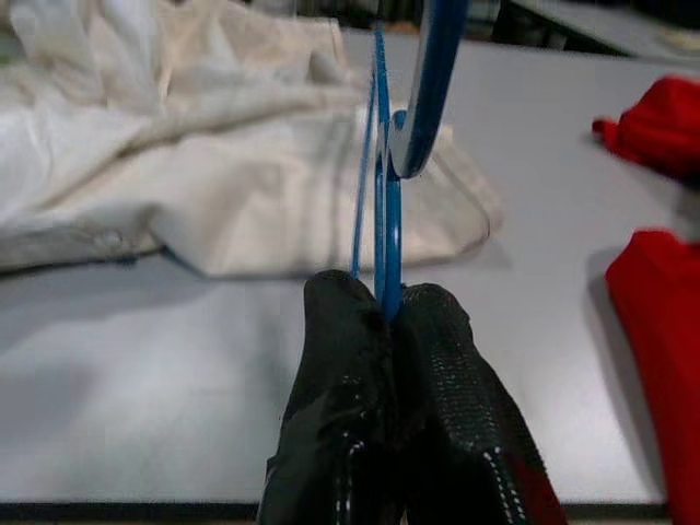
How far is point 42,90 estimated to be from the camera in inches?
9.83

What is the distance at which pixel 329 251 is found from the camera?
237 mm

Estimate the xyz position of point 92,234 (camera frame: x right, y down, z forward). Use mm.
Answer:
(-119, -12, 201)

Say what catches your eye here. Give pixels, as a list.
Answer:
- thin blue wire hanger (430,88)

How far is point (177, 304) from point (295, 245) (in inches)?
2.59

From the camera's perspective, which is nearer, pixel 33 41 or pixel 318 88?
pixel 33 41

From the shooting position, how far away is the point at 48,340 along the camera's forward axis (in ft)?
0.610

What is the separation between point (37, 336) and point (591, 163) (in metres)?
0.417

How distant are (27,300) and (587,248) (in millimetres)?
312

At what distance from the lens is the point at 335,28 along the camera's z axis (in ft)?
1.849

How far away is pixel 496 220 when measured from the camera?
25.7 cm

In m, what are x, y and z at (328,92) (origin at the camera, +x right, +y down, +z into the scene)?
(-0.018, -0.124, 0.327)

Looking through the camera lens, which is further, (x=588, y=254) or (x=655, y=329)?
(x=588, y=254)

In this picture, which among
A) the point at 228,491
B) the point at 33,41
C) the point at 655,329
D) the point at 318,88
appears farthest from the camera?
the point at 318,88

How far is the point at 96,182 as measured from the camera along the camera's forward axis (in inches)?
8.66

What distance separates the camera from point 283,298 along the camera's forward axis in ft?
0.725

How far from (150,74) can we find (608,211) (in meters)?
0.332

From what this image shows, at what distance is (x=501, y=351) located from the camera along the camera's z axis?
0.209 metres
